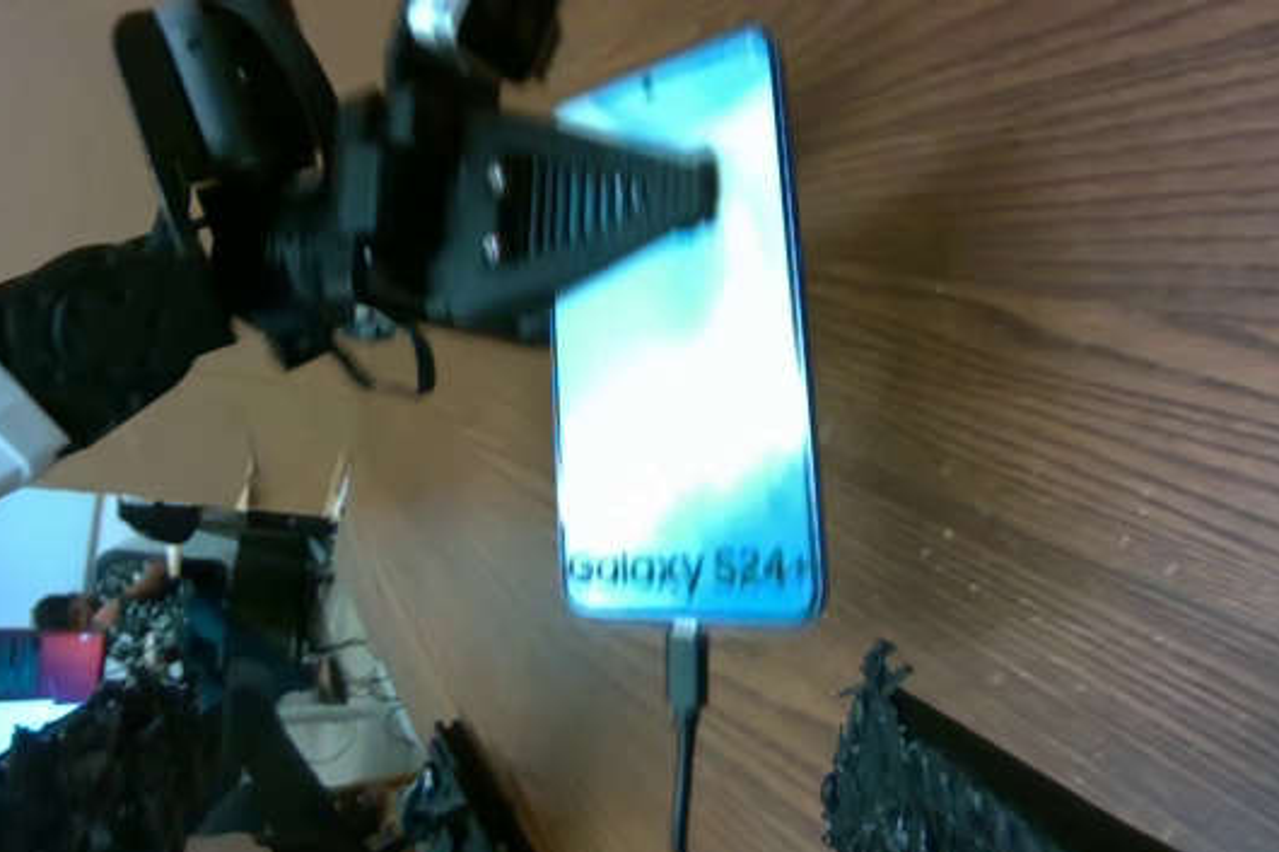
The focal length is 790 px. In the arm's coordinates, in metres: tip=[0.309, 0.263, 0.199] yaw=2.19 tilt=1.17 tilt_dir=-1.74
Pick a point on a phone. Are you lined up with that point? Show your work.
Phone: at (688, 481)
Going straight down, the gripper lands at: (1229, 690)
Error right in the image ~ -0.066 m
Error up in the image ~ 0.052 m
Image right, in the arm's axes = (cos(yaw), sin(yaw)) = (cos(2.19), sin(2.19)) = (-0.580, 0.814)
Image up, in the arm's axes = (-sin(yaw), cos(yaw)) = (-0.814, -0.580)
Move = error right * image right + error up * image up = -0.066 * (-0.580, 0.814) + 0.052 * (-0.814, -0.580) = (-0.004, -0.084) m
Goal = tip + move = (0.309, 0.263) + (-0.004, -0.084) = (0.305, 0.179) m
Distance to move = sqrt((-0.004)**2 + (-0.084)**2) = 0.084 m
Lined up (within 0.02 m)? 0.084 >= 0.02, so no
